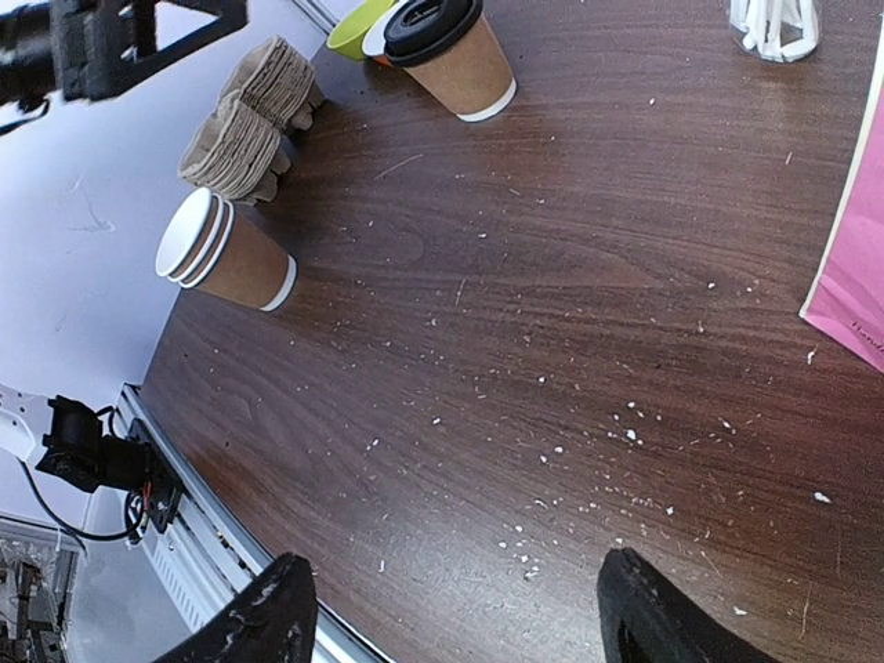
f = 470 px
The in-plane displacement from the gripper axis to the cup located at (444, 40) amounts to 0.5 centimeters left and 16.0 centimeters up.
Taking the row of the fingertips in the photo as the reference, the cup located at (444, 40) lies above it.
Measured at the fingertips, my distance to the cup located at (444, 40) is 32.7 centimeters.
